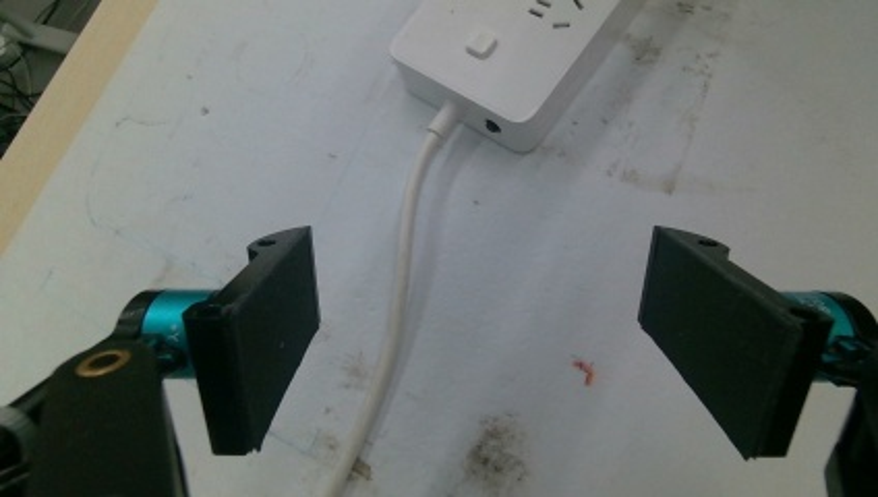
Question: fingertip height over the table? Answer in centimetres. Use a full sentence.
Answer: The fingertips are 9.8 centimeters off the table.

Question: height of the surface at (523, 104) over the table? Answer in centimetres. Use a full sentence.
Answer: Relative to the table, the height of the surface at (523, 104) is 2.9 centimeters.

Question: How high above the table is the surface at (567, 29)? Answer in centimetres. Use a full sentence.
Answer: Measured up from the table, the surface at (567, 29) is at 2.9 centimeters.

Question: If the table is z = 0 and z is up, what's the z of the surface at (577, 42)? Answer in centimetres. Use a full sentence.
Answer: Relative to the table, the height of the surface at (577, 42) is 2.9 centimeters.

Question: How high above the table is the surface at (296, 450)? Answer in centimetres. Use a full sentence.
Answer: Measured up from the table, the surface at (296, 450) is at 0.0 centimeters.

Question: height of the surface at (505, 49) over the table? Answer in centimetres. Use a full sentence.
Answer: Relative to the table, the height of the surface at (505, 49) is 2.9 centimeters.

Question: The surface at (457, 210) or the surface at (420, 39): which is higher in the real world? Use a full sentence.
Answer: Of the surface at (457, 210) and the surface at (420, 39), the surface at (420, 39) is higher.

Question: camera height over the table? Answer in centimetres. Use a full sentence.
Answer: The camera is 20.9 centimeters above the table.

